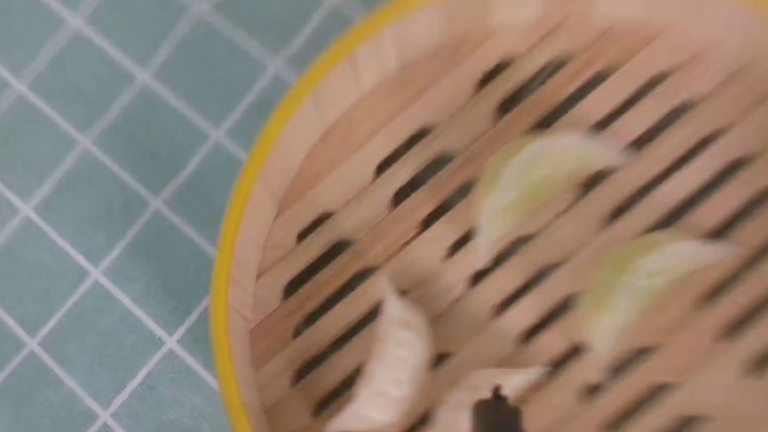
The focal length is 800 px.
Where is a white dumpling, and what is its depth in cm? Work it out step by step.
Location: (392, 375)
Opposite edges: (364, 431), (410, 303)
Size in the image = √((410 − 364)² + (431 − 303)²) = 136 px
True size ≈ 4.4 cm
Distance = focal length × true size / size in the image = 800 × 4.4 / 136 = 25.9 cm
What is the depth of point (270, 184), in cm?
27.3
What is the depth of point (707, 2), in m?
0.251
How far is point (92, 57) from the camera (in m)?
0.361
